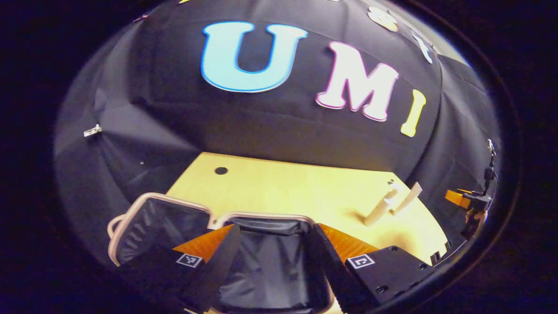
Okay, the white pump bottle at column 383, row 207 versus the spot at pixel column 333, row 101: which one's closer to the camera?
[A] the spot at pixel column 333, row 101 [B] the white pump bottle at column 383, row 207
B
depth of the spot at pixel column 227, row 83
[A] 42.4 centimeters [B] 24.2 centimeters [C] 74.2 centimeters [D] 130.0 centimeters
A
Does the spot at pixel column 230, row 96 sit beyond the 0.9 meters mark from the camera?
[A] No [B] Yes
A
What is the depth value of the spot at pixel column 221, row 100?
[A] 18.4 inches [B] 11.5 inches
A
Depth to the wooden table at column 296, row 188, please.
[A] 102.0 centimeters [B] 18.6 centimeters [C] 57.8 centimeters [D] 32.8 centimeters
C
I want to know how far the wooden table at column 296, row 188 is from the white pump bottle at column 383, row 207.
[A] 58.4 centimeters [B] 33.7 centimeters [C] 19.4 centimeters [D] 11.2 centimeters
B
